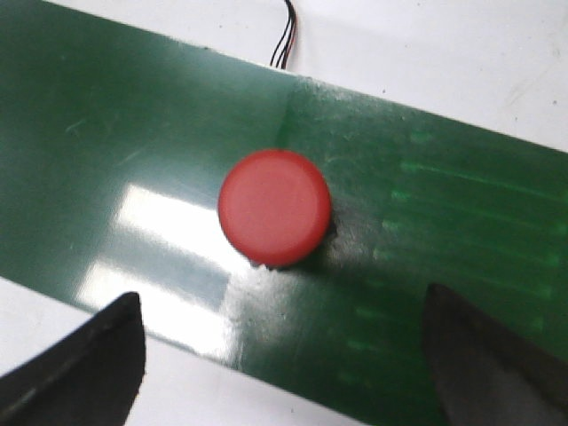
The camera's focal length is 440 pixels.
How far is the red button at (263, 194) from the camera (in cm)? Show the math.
Physical size ≈ 4.0 cm
Opposite edges: (234, 165), (316, 248)
Size in pixels = √((316 - 234)² + (248 - 165)²) = 117 px
Distance from the camera = focal length · physical size / size in pixels = 440 · 4.0 / 117 = 15.0 cm
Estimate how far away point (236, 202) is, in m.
0.146
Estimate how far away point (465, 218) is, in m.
0.208
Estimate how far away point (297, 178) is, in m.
0.145
